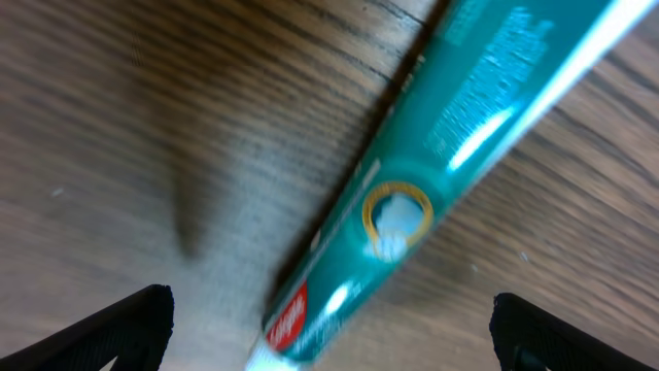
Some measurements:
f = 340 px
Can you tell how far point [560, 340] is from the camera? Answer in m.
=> 0.068
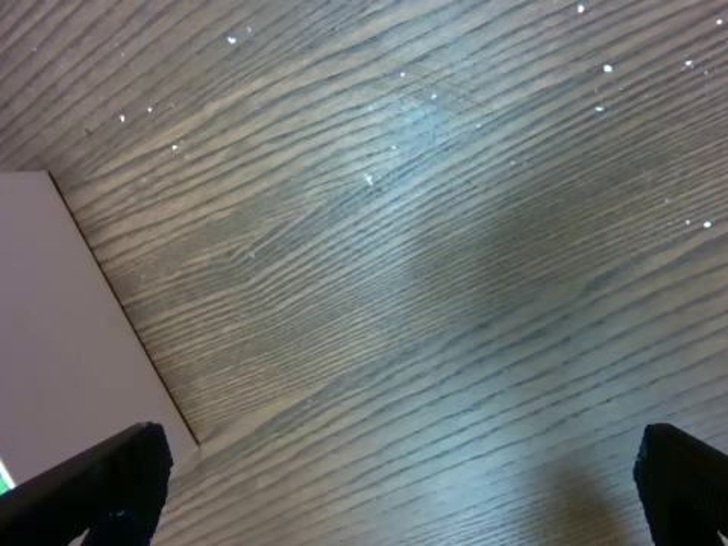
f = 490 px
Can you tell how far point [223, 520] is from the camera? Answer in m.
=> 0.321
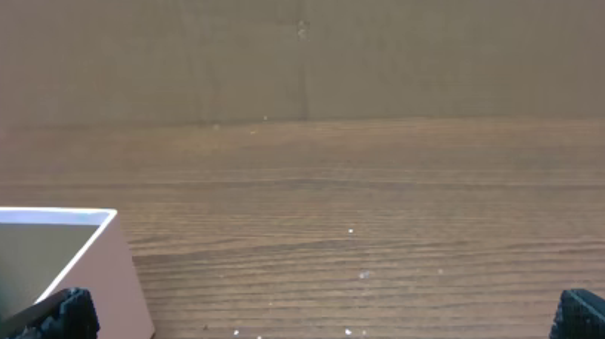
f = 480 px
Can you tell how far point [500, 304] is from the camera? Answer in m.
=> 0.334
